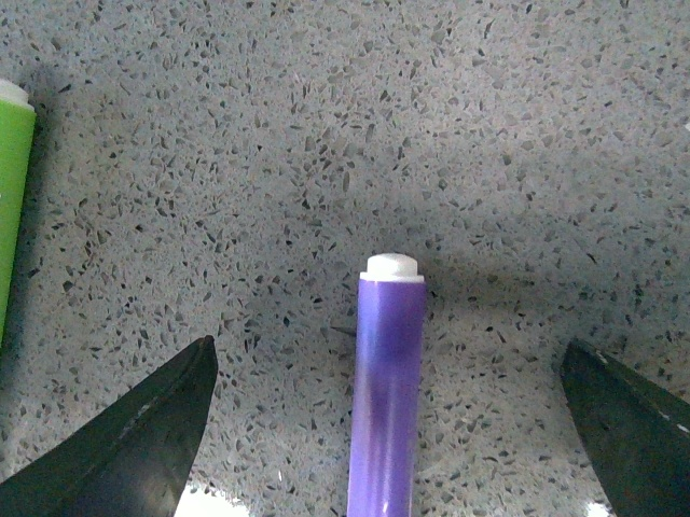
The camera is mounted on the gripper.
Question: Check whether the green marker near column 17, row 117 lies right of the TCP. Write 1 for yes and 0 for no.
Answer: 0

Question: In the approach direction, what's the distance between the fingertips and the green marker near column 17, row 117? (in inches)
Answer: 1.5

